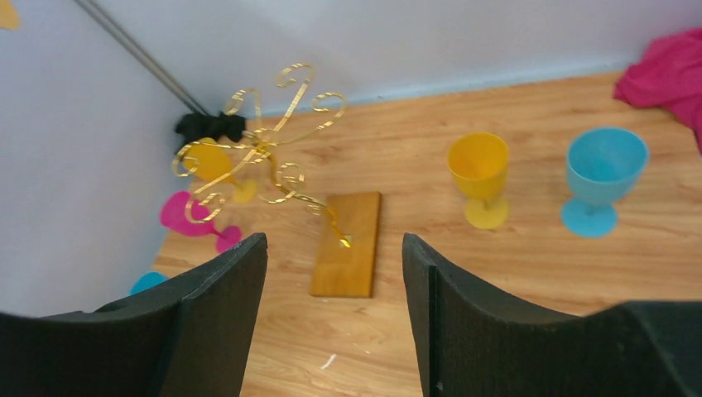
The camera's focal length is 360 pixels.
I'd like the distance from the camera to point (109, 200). Roughly 34.2 in from the viewpoint.
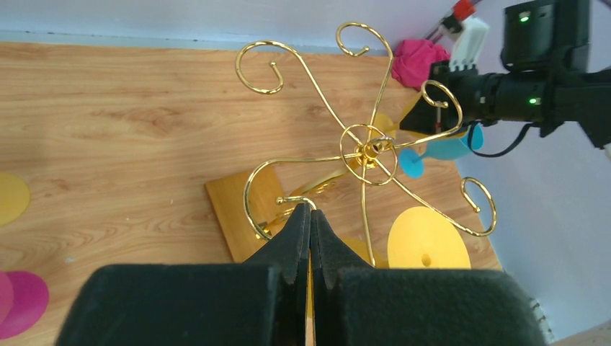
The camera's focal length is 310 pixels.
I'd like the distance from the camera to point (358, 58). Roughly 31.1 in from the viewpoint.
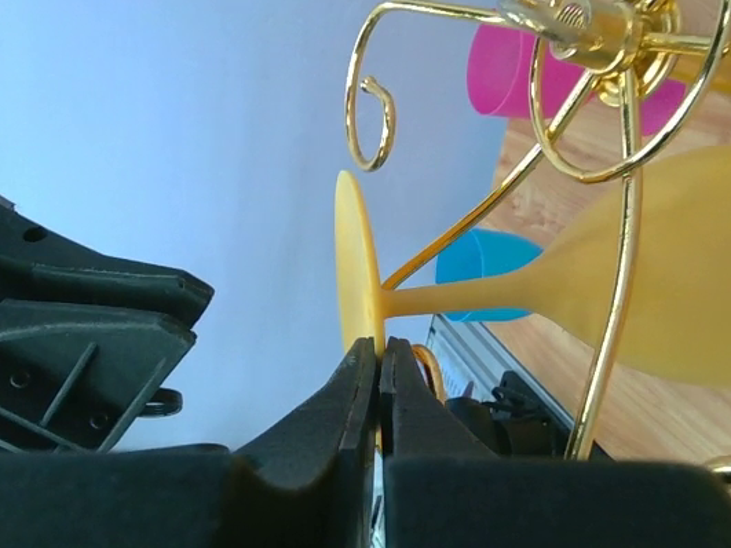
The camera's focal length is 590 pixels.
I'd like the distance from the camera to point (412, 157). Roughly 30.4 in from the viewpoint.
